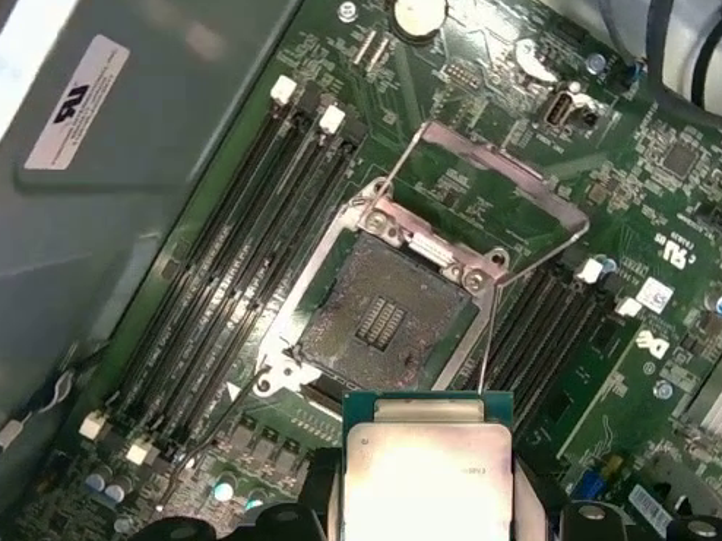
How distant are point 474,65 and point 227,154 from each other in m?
0.10

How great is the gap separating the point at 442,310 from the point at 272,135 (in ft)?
0.32

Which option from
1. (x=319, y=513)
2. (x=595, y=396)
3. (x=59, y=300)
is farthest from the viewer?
(x=595, y=396)

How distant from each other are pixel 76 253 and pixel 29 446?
0.347ft

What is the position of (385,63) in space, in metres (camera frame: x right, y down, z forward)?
(0.010, -0.082, 0.227)

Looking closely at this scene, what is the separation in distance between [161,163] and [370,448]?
110 millimetres

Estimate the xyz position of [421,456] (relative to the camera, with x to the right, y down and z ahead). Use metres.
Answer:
(0.016, 0.048, 0.149)

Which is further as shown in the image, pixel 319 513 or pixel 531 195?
pixel 531 195

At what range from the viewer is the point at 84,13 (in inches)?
4.08

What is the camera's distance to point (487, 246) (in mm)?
237

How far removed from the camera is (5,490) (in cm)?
22.7

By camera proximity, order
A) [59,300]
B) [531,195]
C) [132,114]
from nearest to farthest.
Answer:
[132,114] < [59,300] < [531,195]

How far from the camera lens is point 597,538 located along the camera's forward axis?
0.336ft

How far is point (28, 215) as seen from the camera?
0.13 m

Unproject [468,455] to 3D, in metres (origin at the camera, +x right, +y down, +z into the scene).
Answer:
(0.028, 0.048, 0.149)

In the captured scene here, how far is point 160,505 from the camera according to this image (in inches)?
9.96

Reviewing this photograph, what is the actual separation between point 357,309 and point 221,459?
0.285 feet

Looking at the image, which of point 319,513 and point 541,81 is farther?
point 541,81

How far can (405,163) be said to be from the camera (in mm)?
232

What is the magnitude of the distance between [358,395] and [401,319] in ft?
0.29

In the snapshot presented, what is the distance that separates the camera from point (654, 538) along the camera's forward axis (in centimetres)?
10.8

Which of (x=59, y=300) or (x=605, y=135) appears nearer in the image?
(x=59, y=300)

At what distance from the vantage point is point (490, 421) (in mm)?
154
